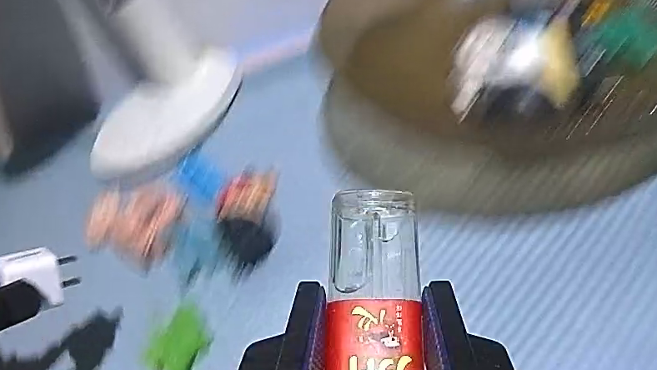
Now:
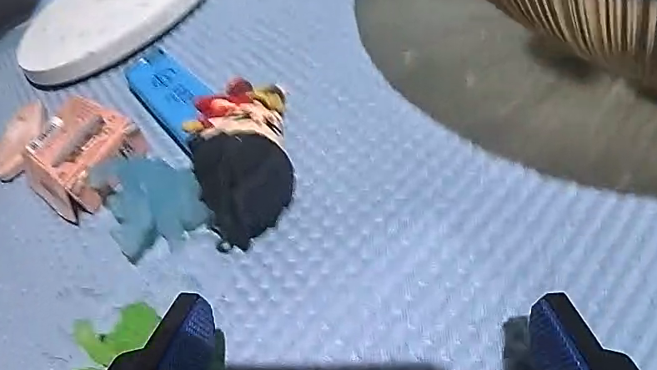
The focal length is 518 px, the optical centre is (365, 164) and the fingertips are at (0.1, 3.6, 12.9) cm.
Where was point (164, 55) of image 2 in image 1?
[200, 153]
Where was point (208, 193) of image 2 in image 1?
[227, 243]
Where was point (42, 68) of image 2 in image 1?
[113, 166]
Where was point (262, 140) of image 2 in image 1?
[256, 206]
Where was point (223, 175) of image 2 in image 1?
[235, 231]
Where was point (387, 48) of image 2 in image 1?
[343, 137]
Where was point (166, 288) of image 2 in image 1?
[203, 302]
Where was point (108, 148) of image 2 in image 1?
[168, 217]
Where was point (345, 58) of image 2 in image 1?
[318, 145]
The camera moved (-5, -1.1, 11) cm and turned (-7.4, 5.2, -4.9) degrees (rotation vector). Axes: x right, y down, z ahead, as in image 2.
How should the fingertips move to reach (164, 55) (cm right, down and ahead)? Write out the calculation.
In image 1: (200, 153)
Lens distortion: too large to triangulate
Estimated depth ~ 23.2 cm
Right of the camera ~ -9.7 cm
Down from the camera ~ -5.3 cm
From the fingertips = (right, down, depth) - fingertips = (-9.7, -5.3, 23.2) - (0.1, 3.6, 12.9) = (-9.8, -8.9, 10.3) cm
Between the fingers? no
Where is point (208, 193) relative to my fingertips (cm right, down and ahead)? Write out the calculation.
In image 1: (227, 243)
Lens distortion: too large to triangulate
Estimated depth ~ 15.3 cm
Right of the camera ~ -4.8 cm
Down from the camera ~ 0.9 cm
From the fingertips = (right, down, depth) - fingertips = (-4.8, 0.9, 15.3) - (0.1, 3.6, 12.9) = (-4.9, -2.7, 2.4) cm
Between the fingers? no
